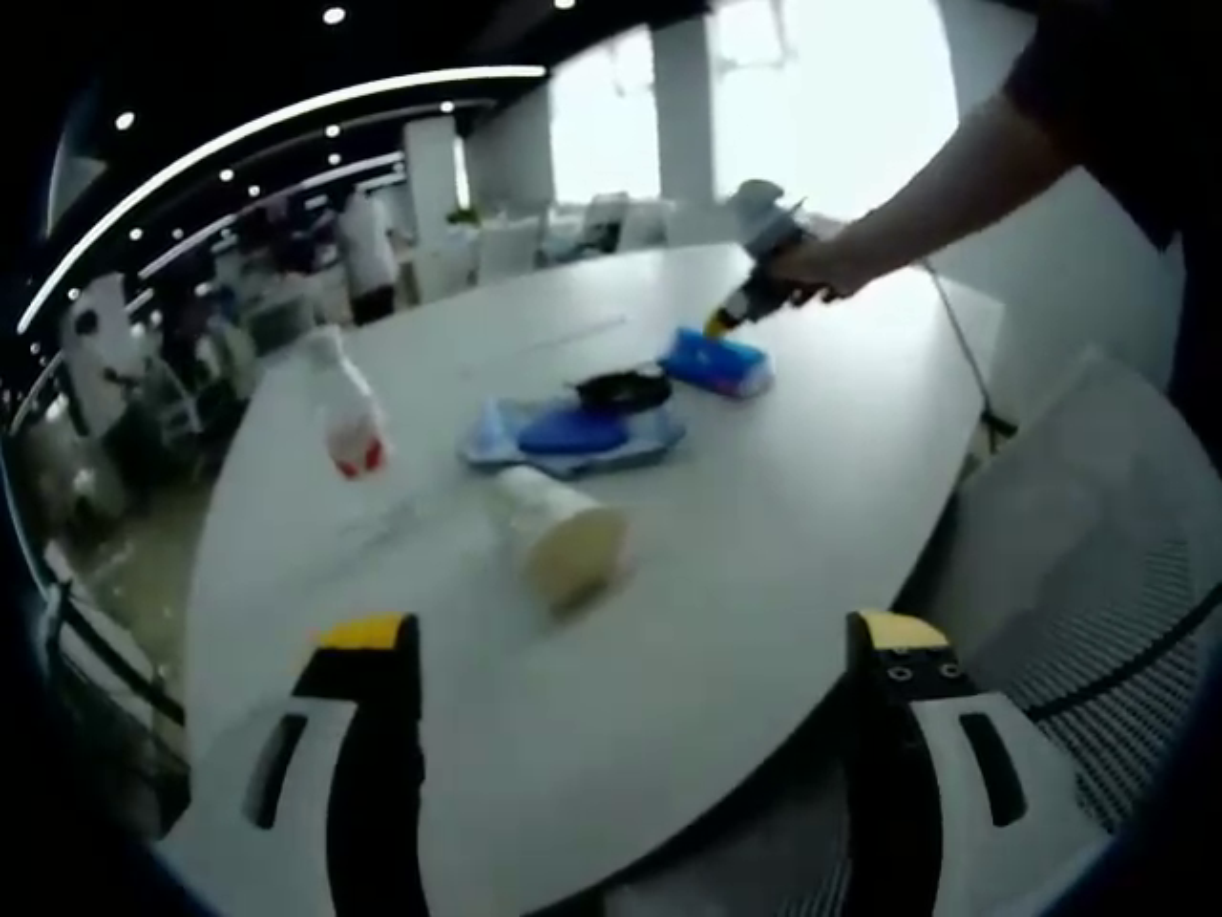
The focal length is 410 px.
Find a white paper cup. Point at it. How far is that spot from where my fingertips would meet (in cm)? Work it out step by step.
Where the fingertips would meet: at (619, 605), depth ~ 12.4 cm
White paper cup: at (562, 535), depth ~ 22.5 cm
Ahead = object depth - fingertip depth = 22.5 - 12.4 = 10.1 cm
Right of the fingertips ~ -3.5 cm
Down from the fingertips ~ -0.1 cm
Straight-line distance = sqrt(ahead**2 + right**2 + down**2) = sqrt(10.1**2 + (-3.5)**2 + (-0.1)**2) = 10.7 cm
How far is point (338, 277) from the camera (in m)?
1.960
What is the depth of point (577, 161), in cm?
337.2
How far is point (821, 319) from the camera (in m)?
0.685
